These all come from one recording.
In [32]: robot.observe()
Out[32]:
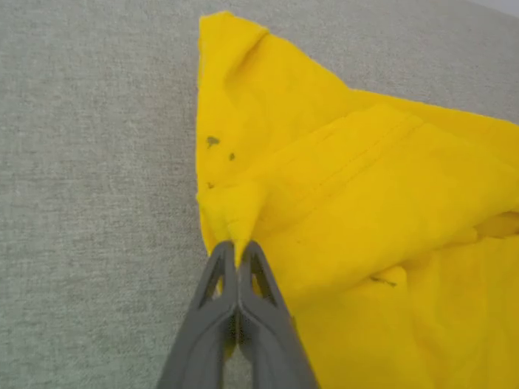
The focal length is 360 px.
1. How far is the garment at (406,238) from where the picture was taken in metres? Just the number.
0.151
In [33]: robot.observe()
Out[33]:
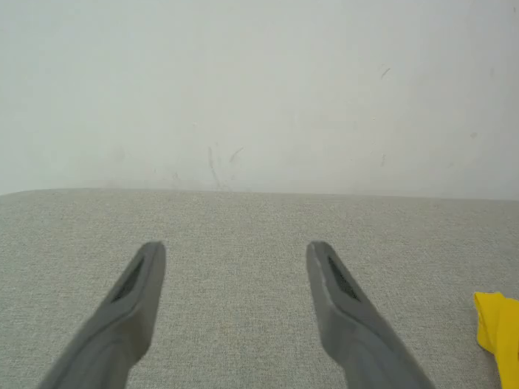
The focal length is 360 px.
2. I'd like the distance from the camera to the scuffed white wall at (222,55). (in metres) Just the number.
0.482
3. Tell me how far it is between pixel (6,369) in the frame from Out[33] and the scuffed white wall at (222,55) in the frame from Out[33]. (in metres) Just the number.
0.412
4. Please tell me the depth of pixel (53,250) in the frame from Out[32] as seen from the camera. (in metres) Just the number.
0.122
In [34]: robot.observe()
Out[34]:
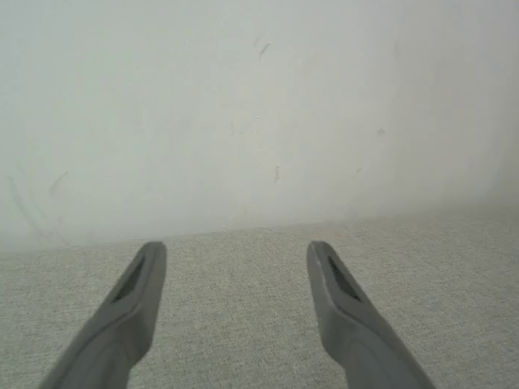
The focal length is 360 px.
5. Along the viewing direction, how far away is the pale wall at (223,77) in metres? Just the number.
0.348
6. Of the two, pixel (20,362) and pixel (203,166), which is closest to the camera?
pixel (20,362)
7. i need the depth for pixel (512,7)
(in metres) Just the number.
0.407
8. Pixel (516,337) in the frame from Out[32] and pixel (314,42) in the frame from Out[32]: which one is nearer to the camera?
pixel (516,337) in the frame from Out[32]
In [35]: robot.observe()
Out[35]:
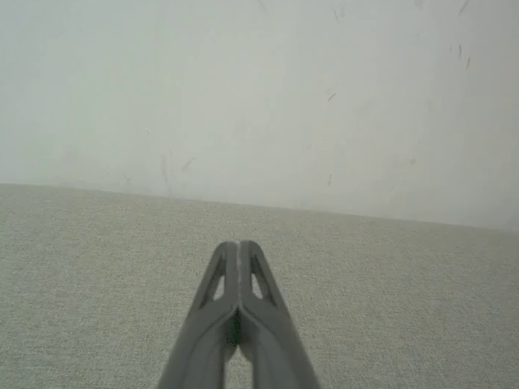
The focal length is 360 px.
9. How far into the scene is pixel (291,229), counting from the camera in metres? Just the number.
0.378
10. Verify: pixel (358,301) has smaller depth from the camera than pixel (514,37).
Yes.
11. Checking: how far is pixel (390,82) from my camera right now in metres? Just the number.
0.517
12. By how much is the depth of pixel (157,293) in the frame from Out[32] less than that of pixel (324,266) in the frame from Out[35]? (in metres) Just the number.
0.198
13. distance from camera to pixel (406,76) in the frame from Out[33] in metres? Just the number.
0.496
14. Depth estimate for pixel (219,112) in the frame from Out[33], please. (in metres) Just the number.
0.522
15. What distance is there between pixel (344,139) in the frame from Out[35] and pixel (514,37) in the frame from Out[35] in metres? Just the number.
0.261
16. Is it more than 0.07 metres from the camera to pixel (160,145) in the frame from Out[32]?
Yes.
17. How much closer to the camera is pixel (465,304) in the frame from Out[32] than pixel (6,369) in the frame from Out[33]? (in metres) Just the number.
0.051
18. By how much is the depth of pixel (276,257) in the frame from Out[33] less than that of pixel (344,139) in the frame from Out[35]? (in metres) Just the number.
0.249
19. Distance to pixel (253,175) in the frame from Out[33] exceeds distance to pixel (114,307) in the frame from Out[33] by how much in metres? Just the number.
0.501
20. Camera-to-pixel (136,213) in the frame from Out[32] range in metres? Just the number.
0.136
